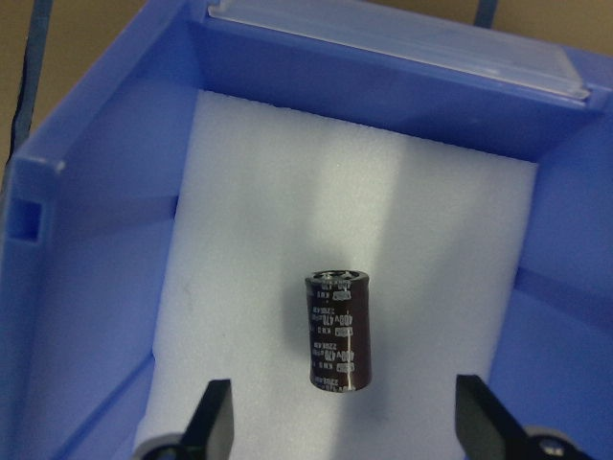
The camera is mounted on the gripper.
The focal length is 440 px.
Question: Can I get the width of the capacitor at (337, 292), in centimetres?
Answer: 2.9 centimetres

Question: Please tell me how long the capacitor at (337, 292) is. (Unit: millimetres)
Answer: 57 millimetres

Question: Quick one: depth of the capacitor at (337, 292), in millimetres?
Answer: 203 millimetres

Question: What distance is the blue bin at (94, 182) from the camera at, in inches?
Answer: 5.4 inches

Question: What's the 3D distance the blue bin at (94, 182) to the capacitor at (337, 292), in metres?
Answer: 0.112 metres

